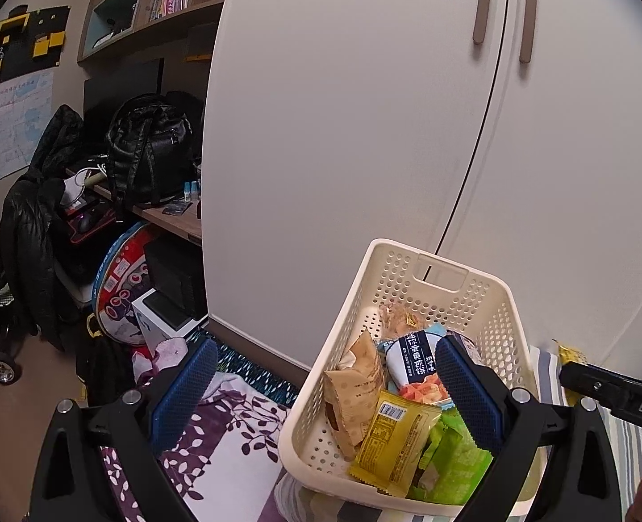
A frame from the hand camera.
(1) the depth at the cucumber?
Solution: Not in the image
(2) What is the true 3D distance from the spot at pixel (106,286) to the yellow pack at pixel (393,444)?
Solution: About 86.2 cm
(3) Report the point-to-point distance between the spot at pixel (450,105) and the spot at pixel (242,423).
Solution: About 71.1 cm
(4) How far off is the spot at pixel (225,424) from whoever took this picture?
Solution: About 52.7 cm
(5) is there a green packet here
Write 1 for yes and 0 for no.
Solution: 1
